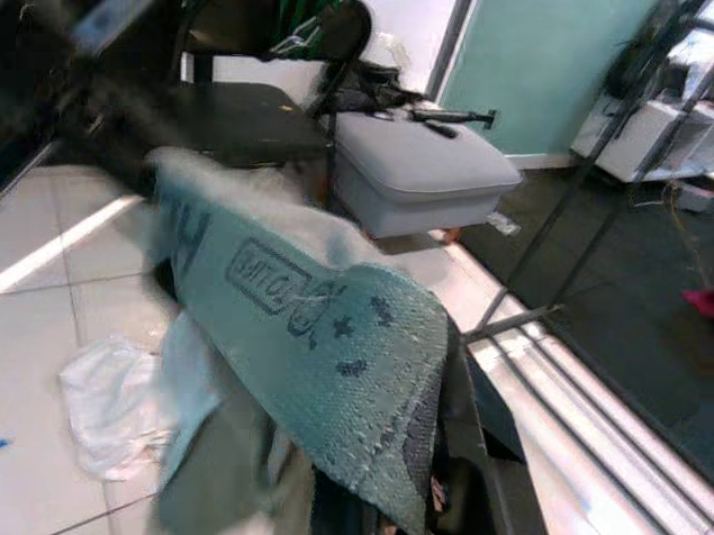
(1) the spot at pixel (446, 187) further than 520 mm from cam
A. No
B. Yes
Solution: B
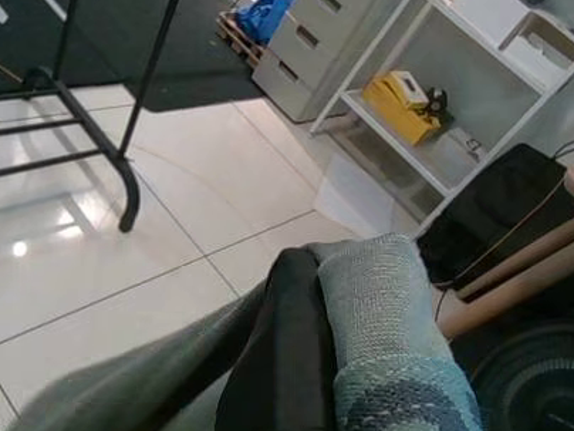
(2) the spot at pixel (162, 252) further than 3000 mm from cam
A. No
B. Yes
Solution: A
